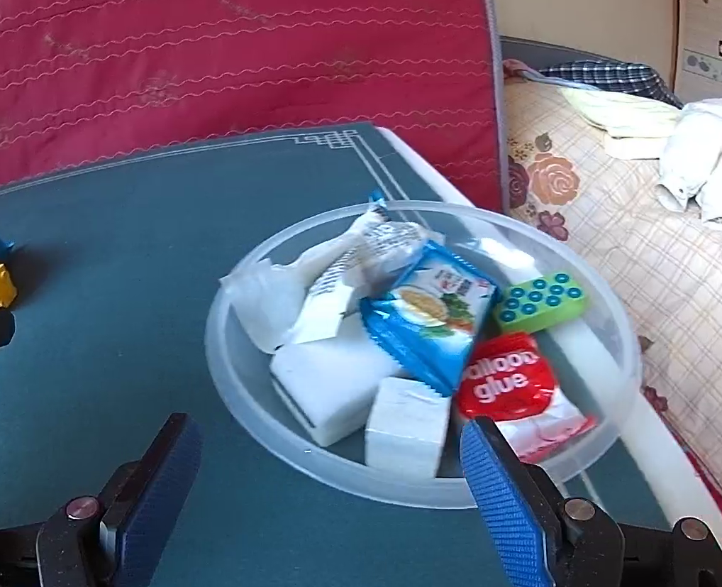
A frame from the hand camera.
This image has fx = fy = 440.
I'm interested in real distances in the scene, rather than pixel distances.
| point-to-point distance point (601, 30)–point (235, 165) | 252 centimeters |
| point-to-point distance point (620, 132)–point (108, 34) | 105 centimeters |
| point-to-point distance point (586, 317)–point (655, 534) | 21 centimeters |
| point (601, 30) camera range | 191 centimeters |
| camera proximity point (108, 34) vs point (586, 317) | Point (586, 317) |
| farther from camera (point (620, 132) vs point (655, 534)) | Point (620, 132) |
